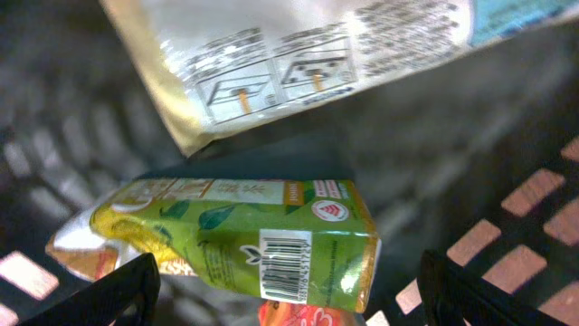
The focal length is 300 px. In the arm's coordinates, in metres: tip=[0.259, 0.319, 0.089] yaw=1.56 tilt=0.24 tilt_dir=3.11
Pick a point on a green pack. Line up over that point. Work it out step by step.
Green pack: pixel (274, 238)
Going straight down, the gripper lands at: (287, 247)
Gap right in the image ≈ -0.004 m
Gap up in the image ≈ 0.003 m
Image right, in the arm's axes = (cos(yaw), sin(yaw)) = (cos(1.56), sin(1.56)) = (0.011, 1.000)
Image up, in the arm's axes = (-sin(yaw), cos(yaw)) = (-1.000, 0.011)
Move = gap right * image right + gap up * image up = -0.004 * (0.011, 1.000) + 0.003 * (-1.000, 0.011) = (-0.003, -0.004) m
Target = tip + move = (0.259, 0.319) + (-0.003, -0.004) = (0.256, 0.315) m
Length of the move = sqrt((-0.003)^2 + (-0.004)^2) = 0.005 m
Lined up before the move (within 0.02 m)? 0.005 < 0.02, so yes
